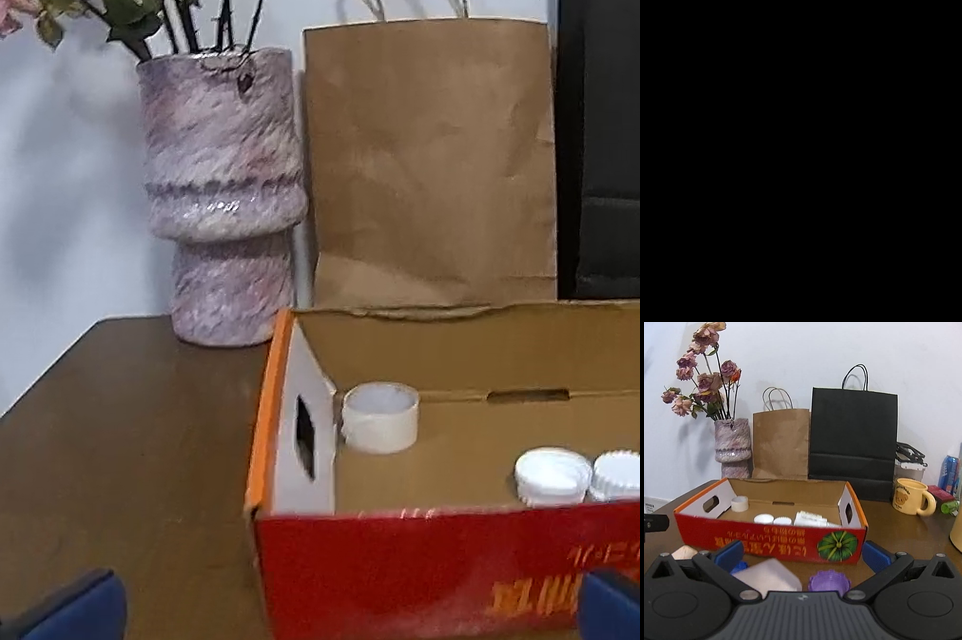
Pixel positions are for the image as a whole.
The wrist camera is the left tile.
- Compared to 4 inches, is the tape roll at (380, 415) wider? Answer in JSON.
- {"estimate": false}
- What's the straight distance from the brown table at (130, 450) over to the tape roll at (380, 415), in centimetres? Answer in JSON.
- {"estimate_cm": 16.0}
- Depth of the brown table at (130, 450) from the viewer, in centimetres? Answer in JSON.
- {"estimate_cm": 43.7}
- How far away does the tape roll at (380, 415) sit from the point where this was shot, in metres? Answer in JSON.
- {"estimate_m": 0.431}
